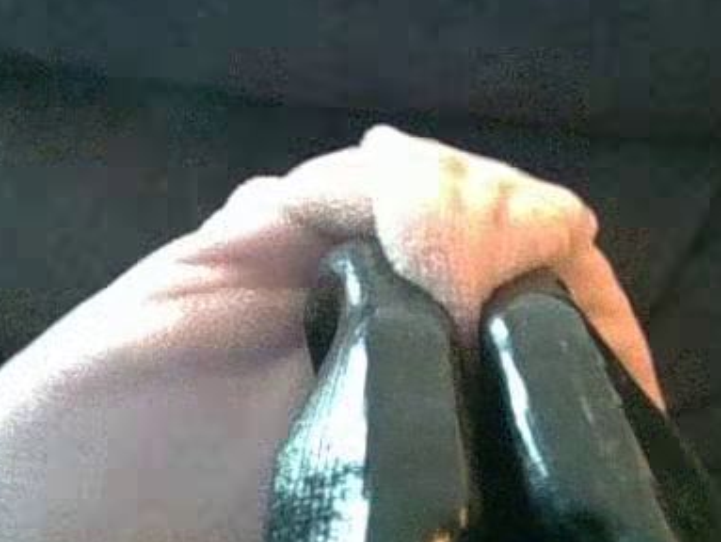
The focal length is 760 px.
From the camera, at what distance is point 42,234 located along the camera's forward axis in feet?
1.642

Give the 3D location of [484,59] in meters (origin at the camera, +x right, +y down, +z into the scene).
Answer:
(0.065, -0.112, 0.400)

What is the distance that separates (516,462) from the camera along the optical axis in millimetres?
61

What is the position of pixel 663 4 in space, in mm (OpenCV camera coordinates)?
(146, -129, 363)

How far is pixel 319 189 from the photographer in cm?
10.3

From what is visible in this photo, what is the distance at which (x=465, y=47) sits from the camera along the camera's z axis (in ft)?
1.310

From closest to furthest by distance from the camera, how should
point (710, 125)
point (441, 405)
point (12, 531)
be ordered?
point (441, 405) < point (12, 531) < point (710, 125)

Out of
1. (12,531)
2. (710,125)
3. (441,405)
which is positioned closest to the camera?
(441,405)

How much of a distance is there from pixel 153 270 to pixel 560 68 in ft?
1.082

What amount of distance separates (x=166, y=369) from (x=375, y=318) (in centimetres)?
4.3

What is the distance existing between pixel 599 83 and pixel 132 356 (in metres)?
0.349

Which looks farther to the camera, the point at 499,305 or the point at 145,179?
the point at 145,179

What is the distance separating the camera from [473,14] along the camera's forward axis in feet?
1.274

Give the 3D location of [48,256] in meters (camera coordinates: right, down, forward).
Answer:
(-0.211, -0.009, 0.503)

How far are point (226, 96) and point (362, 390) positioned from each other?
419 mm

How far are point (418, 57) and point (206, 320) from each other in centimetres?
33.4

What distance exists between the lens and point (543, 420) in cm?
6.1

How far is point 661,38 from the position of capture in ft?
1.221

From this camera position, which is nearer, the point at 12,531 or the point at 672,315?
the point at 12,531

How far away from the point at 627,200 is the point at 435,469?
389mm

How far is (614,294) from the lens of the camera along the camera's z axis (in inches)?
4.35

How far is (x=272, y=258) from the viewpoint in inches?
4.16

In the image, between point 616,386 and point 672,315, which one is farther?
point 672,315
